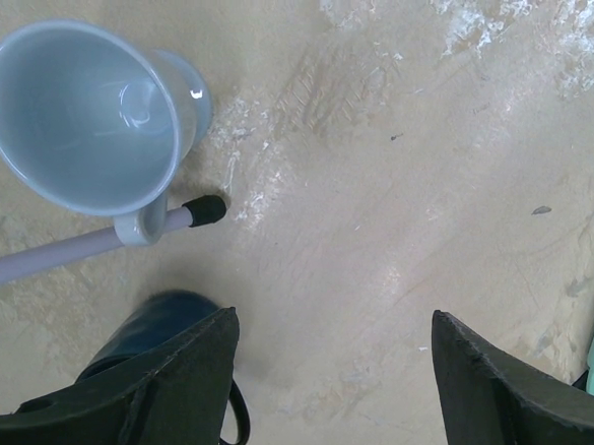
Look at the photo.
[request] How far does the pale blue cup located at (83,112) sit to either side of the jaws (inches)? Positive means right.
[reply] -5.4
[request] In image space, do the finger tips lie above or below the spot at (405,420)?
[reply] above
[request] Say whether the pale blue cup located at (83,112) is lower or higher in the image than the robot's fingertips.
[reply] higher
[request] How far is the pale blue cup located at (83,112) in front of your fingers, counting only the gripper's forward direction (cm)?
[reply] 12.6
